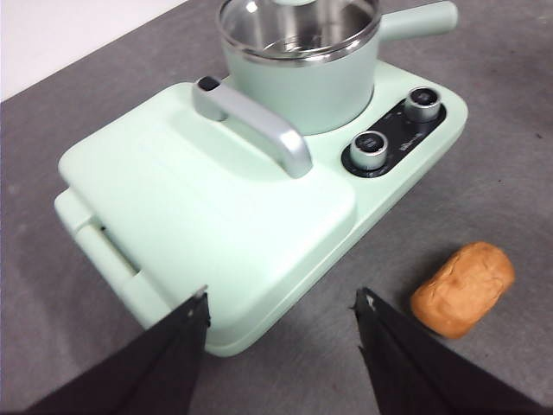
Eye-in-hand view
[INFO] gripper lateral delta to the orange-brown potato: 142 mm to the right
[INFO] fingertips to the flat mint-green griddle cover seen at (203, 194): 210 mm
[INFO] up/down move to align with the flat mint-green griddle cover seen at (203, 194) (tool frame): 33 mm down
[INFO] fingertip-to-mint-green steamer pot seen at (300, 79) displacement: 15 mm to the right / 56 mm up / 256 mm forward
